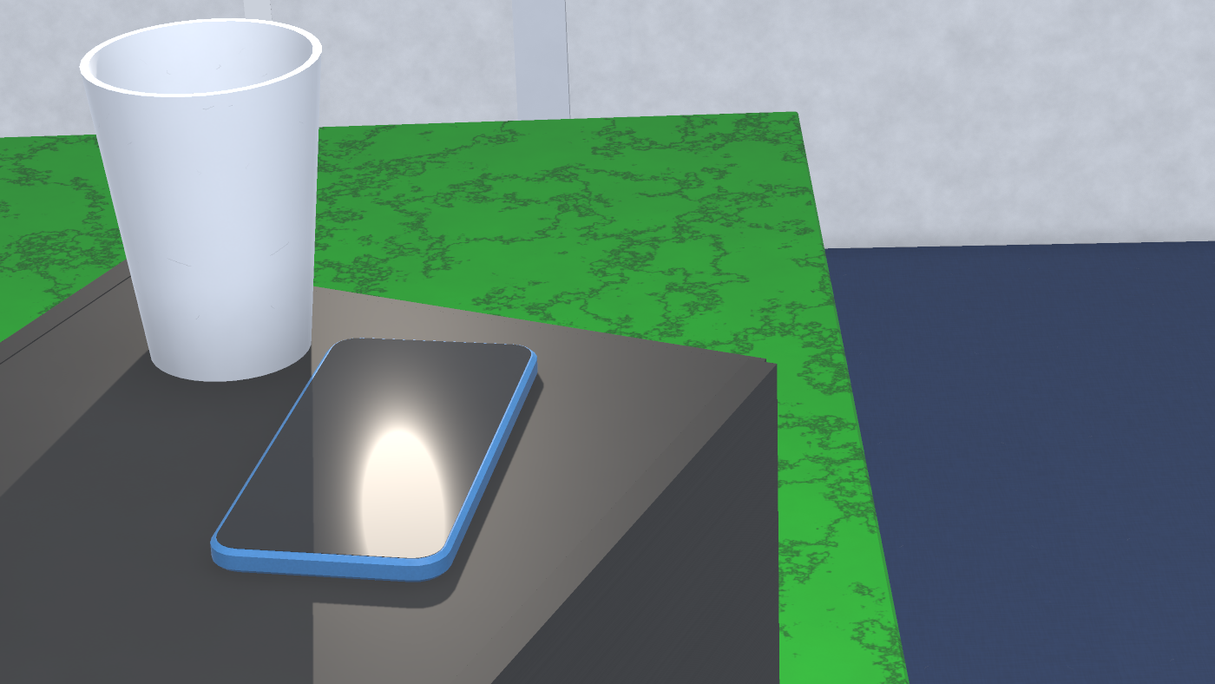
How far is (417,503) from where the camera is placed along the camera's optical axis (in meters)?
0.850

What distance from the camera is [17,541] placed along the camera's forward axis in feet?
2.799

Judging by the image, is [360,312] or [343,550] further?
[360,312]

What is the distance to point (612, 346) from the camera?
97.1 centimetres

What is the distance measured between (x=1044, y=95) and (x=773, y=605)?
10.684 feet

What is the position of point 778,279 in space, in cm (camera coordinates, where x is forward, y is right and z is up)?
(182.9, 11.7, 4.2)

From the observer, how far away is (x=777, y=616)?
994 mm

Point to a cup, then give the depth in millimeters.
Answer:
[213,187], 915 millimeters

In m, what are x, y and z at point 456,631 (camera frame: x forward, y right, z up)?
(0.794, -0.045, -0.086)

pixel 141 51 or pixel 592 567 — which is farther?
pixel 141 51

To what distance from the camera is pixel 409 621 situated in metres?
0.800

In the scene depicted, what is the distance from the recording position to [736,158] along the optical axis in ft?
6.694

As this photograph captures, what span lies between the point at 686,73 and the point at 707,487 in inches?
129.17

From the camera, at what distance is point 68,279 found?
1.871 m

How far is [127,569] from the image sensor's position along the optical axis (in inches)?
32.84

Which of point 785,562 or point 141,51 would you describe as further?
point 785,562

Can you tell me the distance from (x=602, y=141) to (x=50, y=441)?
1.196 metres

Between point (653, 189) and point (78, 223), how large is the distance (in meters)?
0.425
